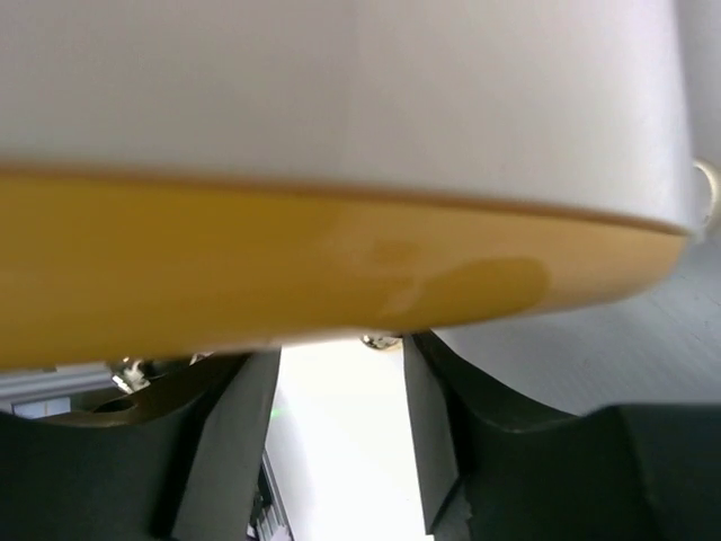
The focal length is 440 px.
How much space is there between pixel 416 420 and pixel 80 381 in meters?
0.816

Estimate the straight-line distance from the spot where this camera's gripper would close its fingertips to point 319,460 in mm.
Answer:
239

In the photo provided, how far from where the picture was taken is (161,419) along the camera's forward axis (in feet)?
0.206

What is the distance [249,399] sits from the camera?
0.106m

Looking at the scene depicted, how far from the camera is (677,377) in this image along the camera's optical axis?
131 millimetres

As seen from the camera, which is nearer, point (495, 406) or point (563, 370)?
point (495, 406)

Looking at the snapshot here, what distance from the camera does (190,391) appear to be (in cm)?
8.3

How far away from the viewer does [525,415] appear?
71mm

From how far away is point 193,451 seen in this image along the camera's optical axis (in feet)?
0.232

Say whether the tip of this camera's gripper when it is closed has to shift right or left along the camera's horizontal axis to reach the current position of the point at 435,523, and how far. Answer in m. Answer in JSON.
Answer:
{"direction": "right", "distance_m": 0.022}

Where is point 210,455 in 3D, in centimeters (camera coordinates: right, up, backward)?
(-2.7, -3.2, -7.9)

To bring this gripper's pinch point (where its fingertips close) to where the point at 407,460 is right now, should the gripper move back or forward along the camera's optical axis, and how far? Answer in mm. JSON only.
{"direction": "forward", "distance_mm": 100}

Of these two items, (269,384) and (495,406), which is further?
(269,384)

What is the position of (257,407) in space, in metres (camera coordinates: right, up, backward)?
(-0.027, -0.034, -0.115)

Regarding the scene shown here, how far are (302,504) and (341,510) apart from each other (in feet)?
0.258

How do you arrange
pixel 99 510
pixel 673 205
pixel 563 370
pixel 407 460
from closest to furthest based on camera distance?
pixel 99 510 < pixel 673 205 < pixel 563 370 < pixel 407 460

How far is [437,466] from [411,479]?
177 millimetres

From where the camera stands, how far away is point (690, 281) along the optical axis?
12.7 cm

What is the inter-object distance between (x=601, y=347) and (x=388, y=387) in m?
0.136

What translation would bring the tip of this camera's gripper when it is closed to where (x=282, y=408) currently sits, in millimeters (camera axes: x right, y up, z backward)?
(-67, -106, -262)

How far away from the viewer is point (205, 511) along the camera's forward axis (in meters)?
0.078

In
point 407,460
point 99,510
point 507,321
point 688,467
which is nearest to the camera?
point 688,467

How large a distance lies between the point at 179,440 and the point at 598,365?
5.50 inches

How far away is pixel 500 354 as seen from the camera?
0.619ft

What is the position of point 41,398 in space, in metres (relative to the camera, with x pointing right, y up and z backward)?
(-0.529, -0.200, -0.721)

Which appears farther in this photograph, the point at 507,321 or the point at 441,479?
the point at 507,321

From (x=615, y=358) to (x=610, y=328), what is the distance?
0.010 meters
